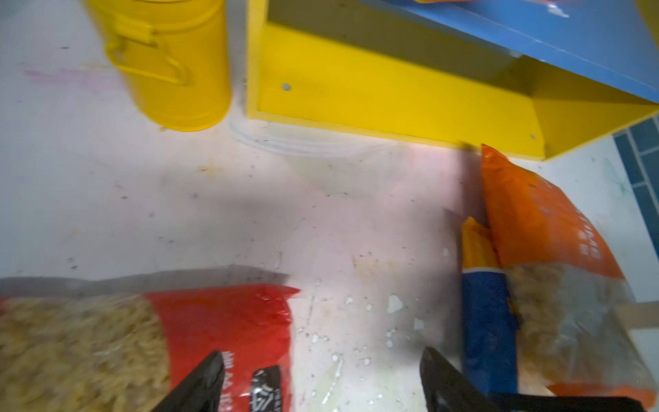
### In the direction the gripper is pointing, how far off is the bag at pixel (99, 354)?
31 millimeters more.

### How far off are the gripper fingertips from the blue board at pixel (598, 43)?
370 millimeters.

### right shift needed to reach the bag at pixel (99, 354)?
no

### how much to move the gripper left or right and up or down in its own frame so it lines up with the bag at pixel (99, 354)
Shift 131 millimeters left and 38 millimeters down.

